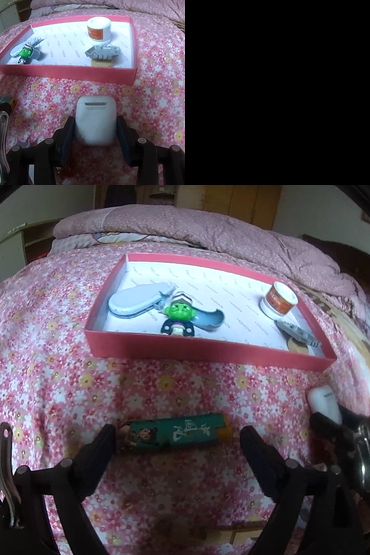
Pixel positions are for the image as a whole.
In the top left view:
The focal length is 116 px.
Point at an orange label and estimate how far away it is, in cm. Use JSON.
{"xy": [99, 31], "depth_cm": 17.1}
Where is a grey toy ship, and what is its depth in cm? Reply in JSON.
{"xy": [103, 52], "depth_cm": 17.0}
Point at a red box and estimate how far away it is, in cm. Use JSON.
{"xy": [66, 72], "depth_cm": 15.2}
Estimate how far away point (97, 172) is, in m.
0.094
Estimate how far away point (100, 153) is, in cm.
10.6
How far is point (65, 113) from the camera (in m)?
0.136
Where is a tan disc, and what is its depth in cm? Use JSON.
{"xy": [102, 63], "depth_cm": 16.3}
